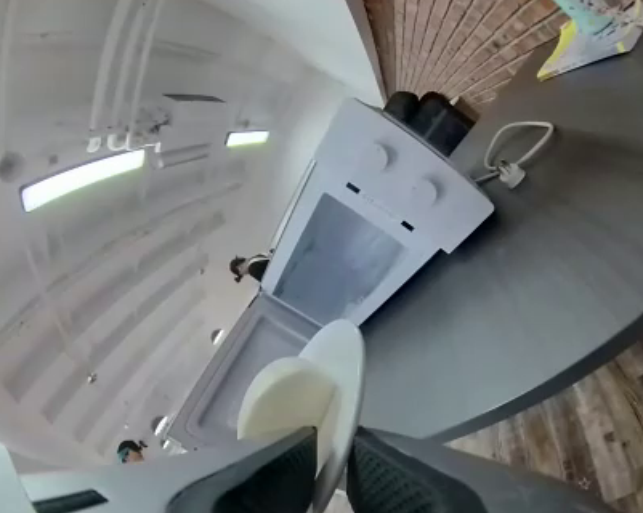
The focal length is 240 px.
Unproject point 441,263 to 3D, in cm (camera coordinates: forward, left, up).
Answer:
(37.5, -19.7, -0.7)

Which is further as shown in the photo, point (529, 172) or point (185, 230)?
point (185, 230)

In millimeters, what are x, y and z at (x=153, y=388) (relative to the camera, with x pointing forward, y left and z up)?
(4409, 3960, -2854)

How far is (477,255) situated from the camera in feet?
0.97

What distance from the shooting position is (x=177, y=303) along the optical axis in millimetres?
4955

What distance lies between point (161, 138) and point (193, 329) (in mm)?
4593

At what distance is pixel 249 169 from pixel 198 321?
12.153ft

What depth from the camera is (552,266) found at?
0.17 m

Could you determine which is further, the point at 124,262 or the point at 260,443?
the point at 124,262

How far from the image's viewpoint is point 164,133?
6.866 feet

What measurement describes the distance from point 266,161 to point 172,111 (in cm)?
302.0

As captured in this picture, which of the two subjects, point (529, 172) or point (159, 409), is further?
point (159, 409)

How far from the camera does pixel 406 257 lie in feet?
1.33

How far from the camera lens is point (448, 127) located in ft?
4.29

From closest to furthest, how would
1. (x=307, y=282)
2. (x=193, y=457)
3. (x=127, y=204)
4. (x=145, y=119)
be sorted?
(x=193, y=457) → (x=307, y=282) → (x=145, y=119) → (x=127, y=204)

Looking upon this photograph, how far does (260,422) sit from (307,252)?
1.312ft

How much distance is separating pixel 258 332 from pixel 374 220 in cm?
32.7

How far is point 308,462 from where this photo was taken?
0.08 m

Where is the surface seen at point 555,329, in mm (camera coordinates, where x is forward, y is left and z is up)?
(135, -180, -47)

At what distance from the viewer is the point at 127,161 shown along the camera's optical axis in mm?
1846

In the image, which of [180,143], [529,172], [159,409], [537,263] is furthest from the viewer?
[159,409]

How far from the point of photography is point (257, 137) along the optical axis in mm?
4009

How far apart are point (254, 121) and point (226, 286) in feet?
11.55
